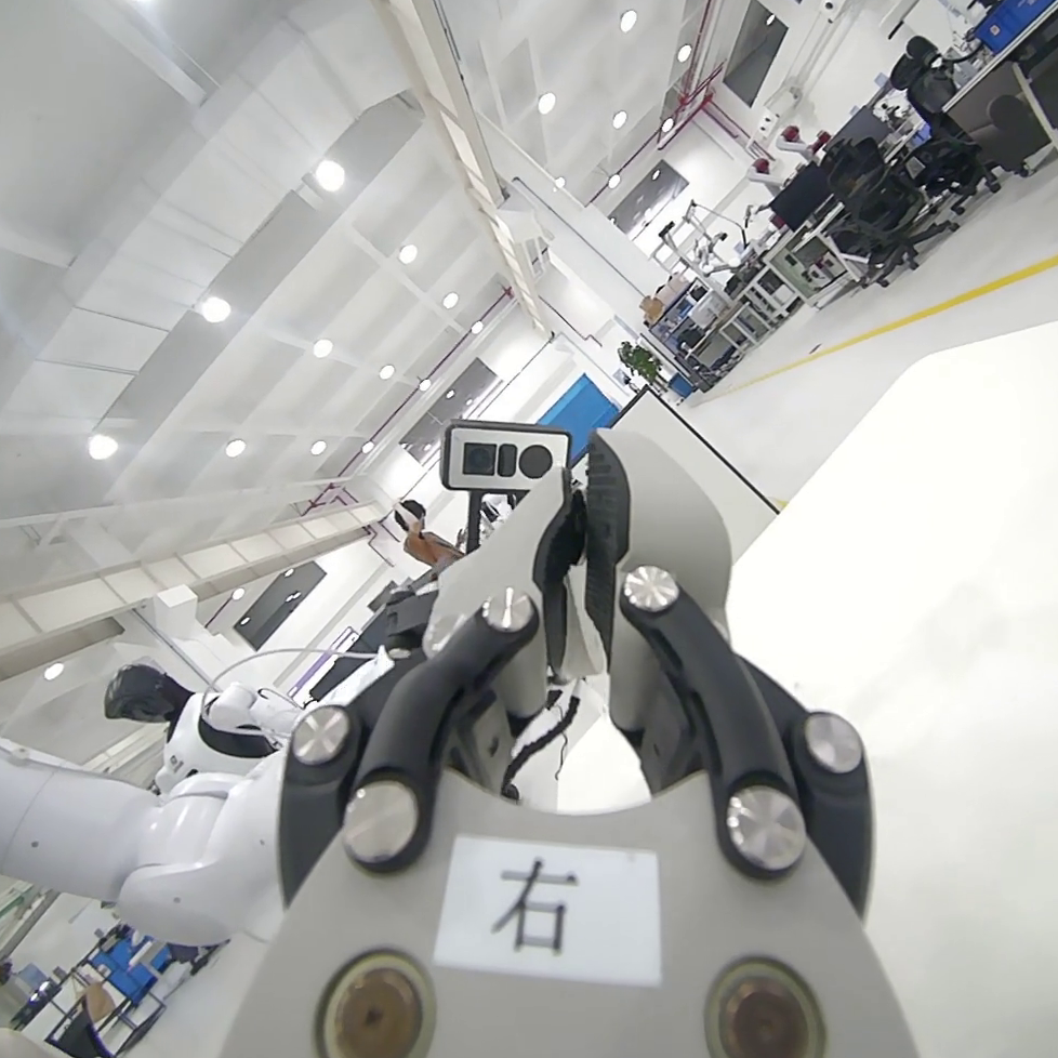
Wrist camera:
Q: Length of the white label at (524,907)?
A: 2.1 cm
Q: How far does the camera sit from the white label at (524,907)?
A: 5.0 cm
